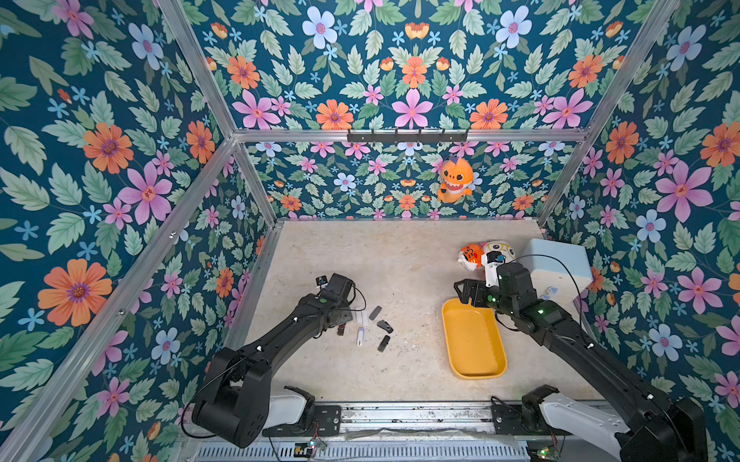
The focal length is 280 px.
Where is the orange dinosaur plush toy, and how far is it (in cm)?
(457, 176), 98.1 cm
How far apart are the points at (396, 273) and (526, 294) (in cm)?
52.6
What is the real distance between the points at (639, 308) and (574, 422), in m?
0.442
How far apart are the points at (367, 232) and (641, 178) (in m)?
0.902
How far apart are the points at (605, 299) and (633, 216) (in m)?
0.278
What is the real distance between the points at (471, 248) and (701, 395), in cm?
65.7
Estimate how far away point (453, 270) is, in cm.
105.8
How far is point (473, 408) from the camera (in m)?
0.780
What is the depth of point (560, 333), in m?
0.522
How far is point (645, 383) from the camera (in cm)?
43.8
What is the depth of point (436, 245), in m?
1.140
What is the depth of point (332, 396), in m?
0.801
